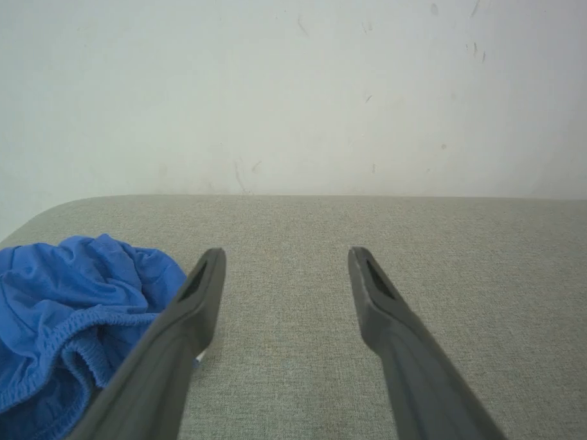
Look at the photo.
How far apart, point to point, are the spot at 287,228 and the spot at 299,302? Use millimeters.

around 123 mm

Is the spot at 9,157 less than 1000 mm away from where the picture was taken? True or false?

true

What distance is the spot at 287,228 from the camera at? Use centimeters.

around 38.5 cm

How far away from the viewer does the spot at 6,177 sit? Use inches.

around 24.9 in

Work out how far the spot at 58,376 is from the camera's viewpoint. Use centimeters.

around 20.2 cm

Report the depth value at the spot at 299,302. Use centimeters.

around 27.9 cm

